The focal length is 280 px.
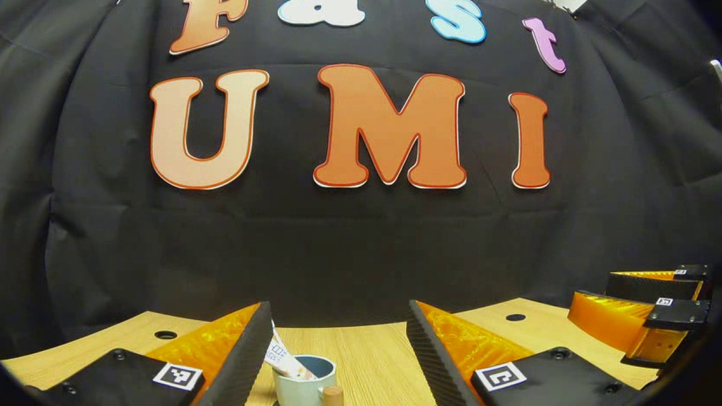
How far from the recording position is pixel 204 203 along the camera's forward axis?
551mm

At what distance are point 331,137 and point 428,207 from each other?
0.283 meters

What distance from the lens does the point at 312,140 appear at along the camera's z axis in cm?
57.3

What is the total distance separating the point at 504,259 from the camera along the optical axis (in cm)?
68.3

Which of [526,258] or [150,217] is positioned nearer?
[150,217]

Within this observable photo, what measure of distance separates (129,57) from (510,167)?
44.94 inches

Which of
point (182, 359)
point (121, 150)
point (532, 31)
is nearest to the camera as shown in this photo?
point (182, 359)

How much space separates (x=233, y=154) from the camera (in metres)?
0.549

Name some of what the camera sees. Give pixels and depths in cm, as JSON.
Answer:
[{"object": "upright cup", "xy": [304, 391], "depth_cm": 25.6}]

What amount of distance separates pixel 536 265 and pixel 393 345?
0.505m

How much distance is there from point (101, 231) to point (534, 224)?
1179mm

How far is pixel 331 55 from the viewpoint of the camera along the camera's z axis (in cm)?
57.9

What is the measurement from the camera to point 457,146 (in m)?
0.621

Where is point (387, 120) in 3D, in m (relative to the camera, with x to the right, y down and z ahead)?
(0.061, -0.207, 0.588)

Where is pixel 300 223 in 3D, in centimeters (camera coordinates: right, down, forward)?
(-12.9, 5.1, 58.7)

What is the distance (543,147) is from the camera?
66.8 centimetres

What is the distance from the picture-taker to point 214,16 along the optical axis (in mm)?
544

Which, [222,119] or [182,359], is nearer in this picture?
[182,359]
